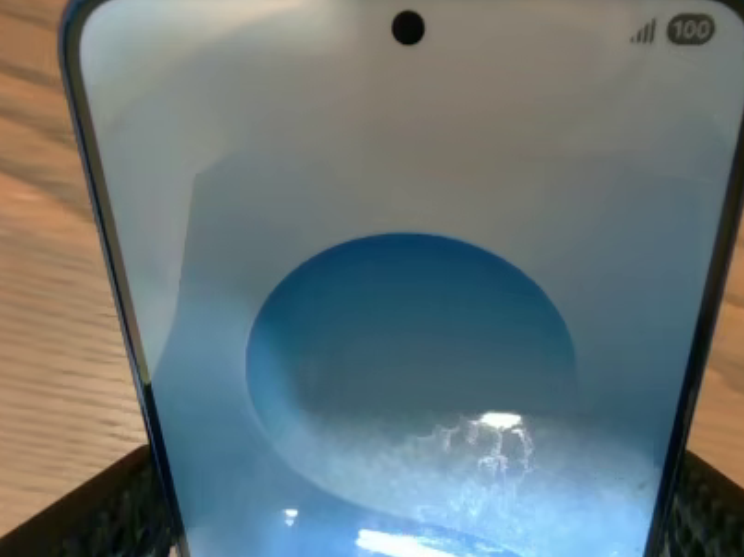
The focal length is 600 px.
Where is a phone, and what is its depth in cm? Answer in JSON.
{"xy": [420, 159], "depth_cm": 6.8}
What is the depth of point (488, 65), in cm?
6.4
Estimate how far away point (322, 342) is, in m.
0.08
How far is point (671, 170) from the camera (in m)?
0.07
